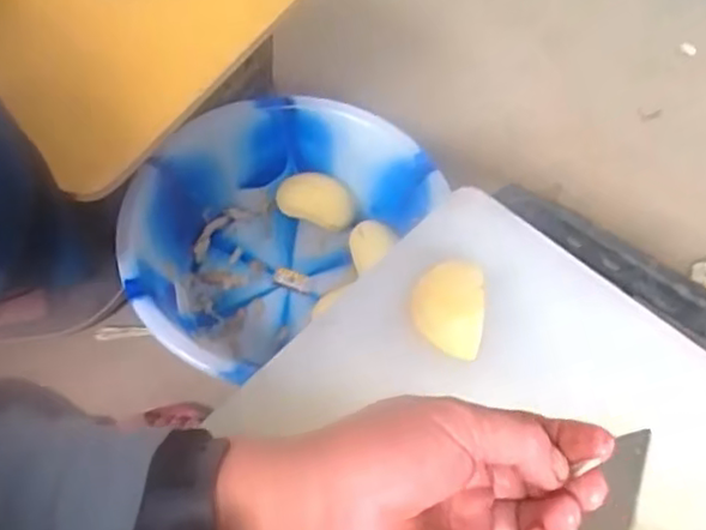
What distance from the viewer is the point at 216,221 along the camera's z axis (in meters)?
0.936

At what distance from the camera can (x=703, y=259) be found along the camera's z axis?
0.972 meters

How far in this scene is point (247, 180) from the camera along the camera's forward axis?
36.81 inches

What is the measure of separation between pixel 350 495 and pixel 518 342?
384 millimetres

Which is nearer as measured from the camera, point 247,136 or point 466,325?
point 466,325

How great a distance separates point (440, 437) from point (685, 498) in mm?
384

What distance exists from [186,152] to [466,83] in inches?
18.28

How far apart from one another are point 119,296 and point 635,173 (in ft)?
2.345

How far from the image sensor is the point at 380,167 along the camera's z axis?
2.939ft

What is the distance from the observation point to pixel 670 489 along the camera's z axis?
0.565 metres

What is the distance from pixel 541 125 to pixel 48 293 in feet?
2.303

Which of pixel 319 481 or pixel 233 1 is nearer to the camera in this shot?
pixel 319 481

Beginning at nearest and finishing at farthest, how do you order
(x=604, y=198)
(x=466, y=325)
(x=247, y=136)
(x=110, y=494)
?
(x=110, y=494) < (x=466, y=325) < (x=247, y=136) < (x=604, y=198)

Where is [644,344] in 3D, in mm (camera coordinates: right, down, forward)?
(235, 65, 608)

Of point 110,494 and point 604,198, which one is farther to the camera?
point 604,198

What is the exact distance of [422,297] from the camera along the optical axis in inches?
22.75

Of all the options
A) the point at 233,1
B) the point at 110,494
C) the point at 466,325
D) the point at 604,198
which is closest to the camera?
the point at 110,494

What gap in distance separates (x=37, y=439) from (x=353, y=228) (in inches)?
26.91

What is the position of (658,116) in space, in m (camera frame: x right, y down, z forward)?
(0.442, -0.215, 1.092)

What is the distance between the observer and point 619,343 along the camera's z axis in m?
0.610

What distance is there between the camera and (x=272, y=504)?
0.245 meters

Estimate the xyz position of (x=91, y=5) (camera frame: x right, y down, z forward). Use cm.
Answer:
(-28.6, -28.4, 78.5)

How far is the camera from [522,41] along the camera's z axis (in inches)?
44.24
